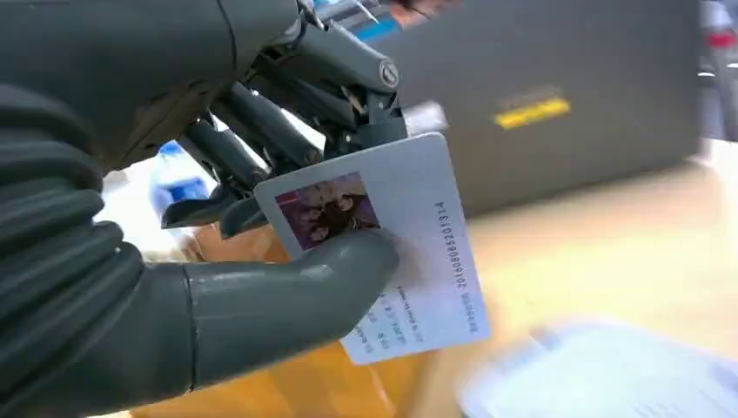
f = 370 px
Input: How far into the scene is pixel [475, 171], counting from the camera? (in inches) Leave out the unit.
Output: 18.0
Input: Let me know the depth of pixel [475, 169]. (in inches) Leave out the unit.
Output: 18.0
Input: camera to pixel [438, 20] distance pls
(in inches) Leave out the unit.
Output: 15.4
